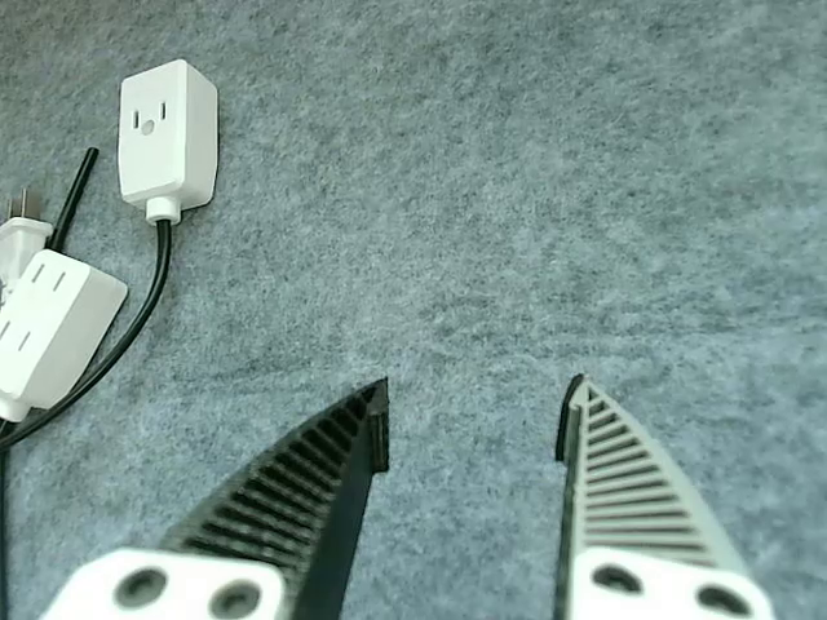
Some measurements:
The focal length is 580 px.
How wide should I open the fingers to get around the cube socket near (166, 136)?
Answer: The real width of the cube socket near (166, 136) is roughly 33 mm.
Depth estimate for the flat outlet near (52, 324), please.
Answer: The flat outlet near (52, 324) lies at roughly 187 mm from the camera.
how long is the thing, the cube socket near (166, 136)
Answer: At its longest, the cube socket near (166, 136) measures roughly 56 mm.
